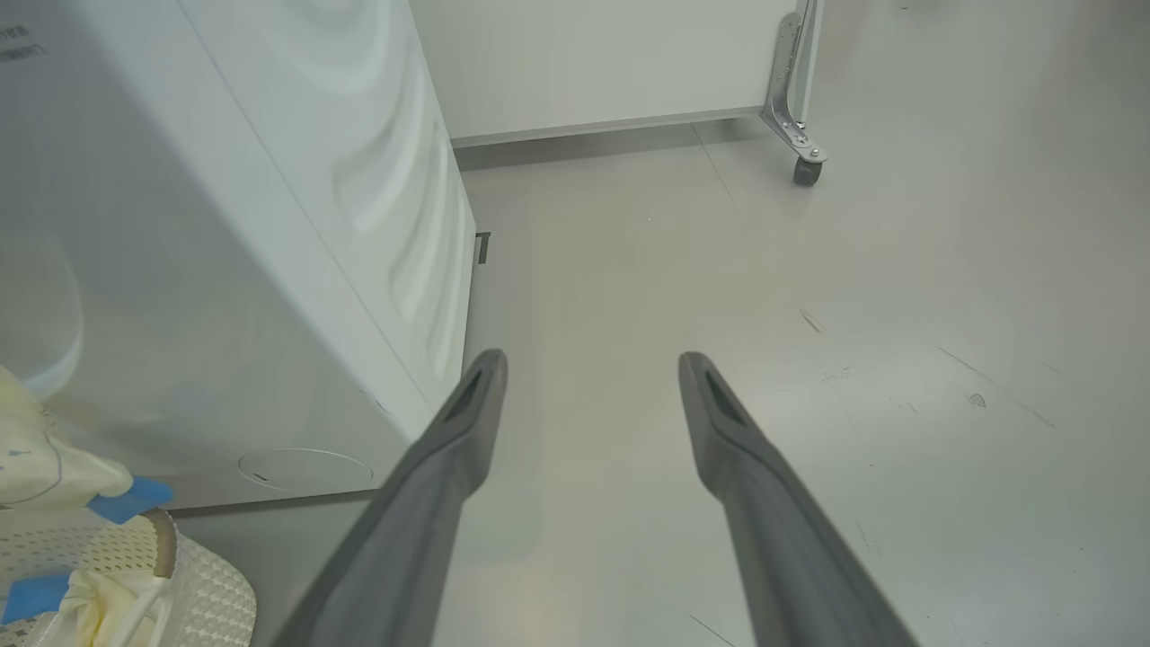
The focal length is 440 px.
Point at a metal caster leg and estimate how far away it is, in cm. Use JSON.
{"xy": [788, 128], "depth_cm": 81.8}
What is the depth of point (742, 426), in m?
0.09
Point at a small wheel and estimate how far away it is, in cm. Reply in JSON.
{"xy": [809, 169], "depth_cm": 76.6}
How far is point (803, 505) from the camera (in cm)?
7.0
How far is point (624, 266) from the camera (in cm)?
70.1
